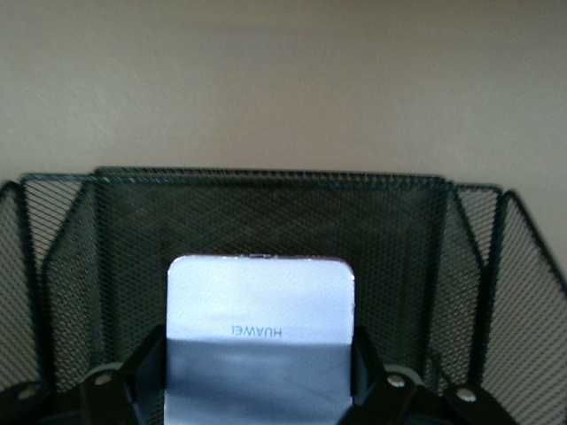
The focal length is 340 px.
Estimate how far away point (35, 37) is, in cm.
21.6
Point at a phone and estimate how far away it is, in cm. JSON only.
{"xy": [260, 320], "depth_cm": 13.8}
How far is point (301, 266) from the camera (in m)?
0.142
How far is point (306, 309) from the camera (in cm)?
13.8
